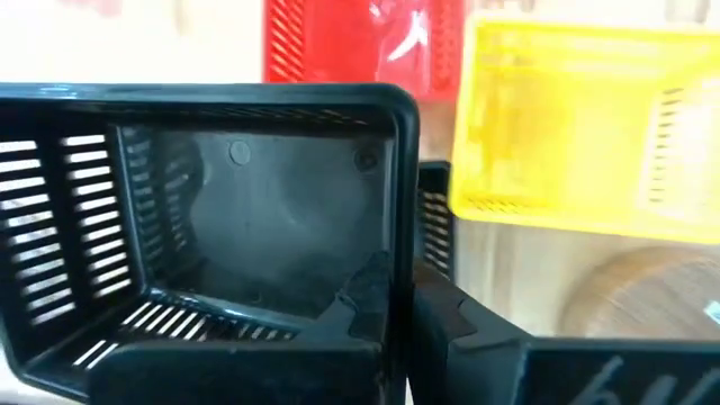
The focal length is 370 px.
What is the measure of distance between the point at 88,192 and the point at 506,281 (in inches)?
10.90

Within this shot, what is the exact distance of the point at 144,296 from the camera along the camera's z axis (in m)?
0.177

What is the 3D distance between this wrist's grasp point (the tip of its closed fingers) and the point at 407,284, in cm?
2.9

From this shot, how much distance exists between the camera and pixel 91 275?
159mm

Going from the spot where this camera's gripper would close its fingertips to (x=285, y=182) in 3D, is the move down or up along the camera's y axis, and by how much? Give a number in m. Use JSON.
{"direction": "up", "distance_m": 0.028}

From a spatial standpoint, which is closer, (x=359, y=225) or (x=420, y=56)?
(x=359, y=225)

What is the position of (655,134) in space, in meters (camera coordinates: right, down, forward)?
(0.221, -0.053, 0.271)

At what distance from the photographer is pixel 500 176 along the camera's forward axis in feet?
0.911

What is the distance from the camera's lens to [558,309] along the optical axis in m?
0.289

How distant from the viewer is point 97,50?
0.929 ft

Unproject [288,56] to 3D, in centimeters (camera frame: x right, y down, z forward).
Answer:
(-5.4, -10.8, 26.4)

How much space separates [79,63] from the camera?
0.934 feet

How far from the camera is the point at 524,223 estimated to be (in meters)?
0.226

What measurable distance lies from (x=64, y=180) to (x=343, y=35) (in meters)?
0.201

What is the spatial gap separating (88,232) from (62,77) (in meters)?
0.210

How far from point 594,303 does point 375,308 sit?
0.865 ft

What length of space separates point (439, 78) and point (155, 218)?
0.209 m

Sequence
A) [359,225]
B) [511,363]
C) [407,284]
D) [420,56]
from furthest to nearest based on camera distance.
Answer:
[420,56]
[359,225]
[407,284]
[511,363]

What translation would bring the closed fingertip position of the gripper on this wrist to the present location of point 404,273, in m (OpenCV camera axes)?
(-0.001, -0.004, -0.030)

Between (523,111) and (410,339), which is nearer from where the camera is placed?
(410,339)

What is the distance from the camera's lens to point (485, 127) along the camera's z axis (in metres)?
0.275

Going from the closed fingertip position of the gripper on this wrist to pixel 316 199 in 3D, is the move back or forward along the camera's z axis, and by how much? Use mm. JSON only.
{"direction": "forward", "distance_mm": 39}

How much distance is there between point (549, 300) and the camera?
0.949 ft

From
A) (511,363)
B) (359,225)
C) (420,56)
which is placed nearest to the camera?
(511,363)

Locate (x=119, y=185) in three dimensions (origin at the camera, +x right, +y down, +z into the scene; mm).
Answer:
(-111, -9, 165)

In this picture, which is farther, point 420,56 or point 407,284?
point 420,56

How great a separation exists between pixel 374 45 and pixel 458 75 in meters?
0.067
